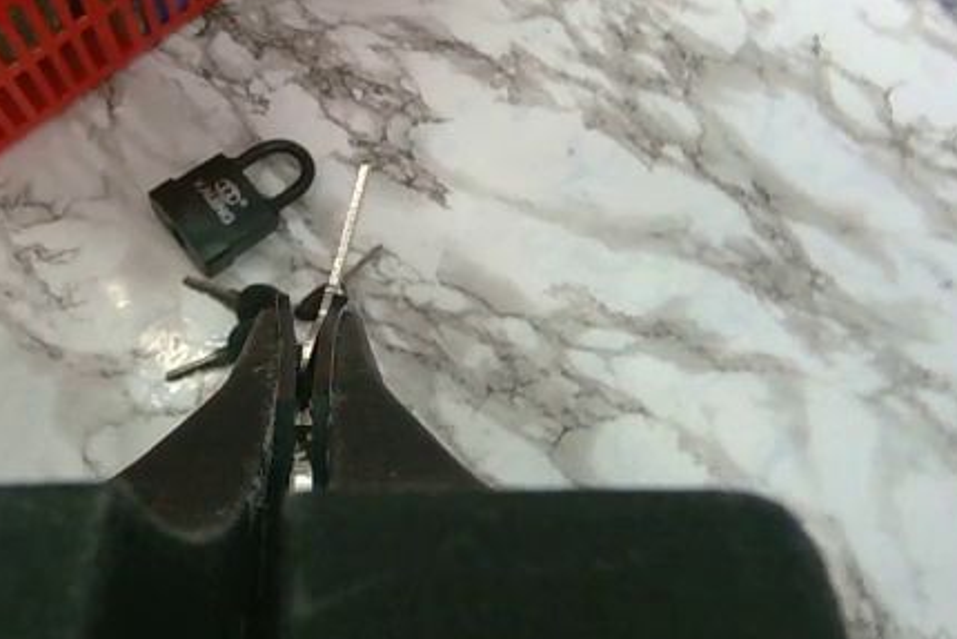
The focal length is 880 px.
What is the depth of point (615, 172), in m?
0.50
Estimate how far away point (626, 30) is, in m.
0.55
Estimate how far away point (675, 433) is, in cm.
43.2
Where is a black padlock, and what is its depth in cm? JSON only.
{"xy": [216, 212], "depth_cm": 46.3}
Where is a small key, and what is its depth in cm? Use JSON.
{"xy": [201, 366], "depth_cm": 44.9}
